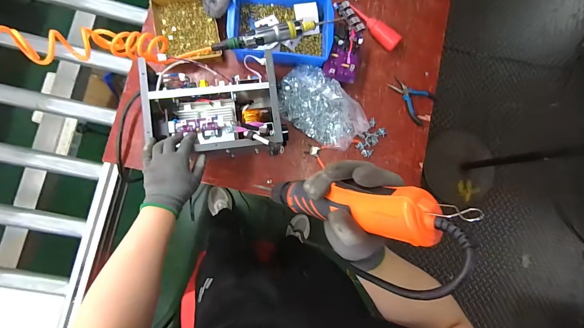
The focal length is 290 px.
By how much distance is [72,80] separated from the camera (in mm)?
1022

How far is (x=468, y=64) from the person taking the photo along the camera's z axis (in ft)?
5.752

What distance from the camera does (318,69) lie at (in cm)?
74.8

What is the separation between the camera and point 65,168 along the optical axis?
31.86 inches

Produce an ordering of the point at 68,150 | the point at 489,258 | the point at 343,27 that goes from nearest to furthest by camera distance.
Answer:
the point at 343,27, the point at 68,150, the point at 489,258

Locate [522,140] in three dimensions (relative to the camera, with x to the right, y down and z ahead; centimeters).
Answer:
(125.3, -13.0, 149.1)

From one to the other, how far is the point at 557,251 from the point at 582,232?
0.804ft

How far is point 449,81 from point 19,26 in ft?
8.292

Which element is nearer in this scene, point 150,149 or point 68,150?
point 150,149

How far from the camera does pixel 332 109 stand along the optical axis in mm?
771

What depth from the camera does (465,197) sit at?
157.0cm

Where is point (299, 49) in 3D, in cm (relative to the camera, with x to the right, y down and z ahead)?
(2.3, -31.0, 77.8)

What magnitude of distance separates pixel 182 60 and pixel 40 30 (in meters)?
1.684

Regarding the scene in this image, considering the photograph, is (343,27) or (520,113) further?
(520,113)

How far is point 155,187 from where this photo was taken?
54.3 centimetres

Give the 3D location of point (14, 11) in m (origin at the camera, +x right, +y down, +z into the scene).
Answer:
(-1.453, -0.805, 1.625)

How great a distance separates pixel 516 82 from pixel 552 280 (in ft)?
3.796

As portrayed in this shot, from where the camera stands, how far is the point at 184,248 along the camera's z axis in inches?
61.11

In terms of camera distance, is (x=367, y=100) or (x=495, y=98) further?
(x=495, y=98)

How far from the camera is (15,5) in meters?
1.604

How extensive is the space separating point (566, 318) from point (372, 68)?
6.307 ft

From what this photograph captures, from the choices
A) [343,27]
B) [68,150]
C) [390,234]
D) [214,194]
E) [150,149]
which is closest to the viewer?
[390,234]

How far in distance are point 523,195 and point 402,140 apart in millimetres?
1285
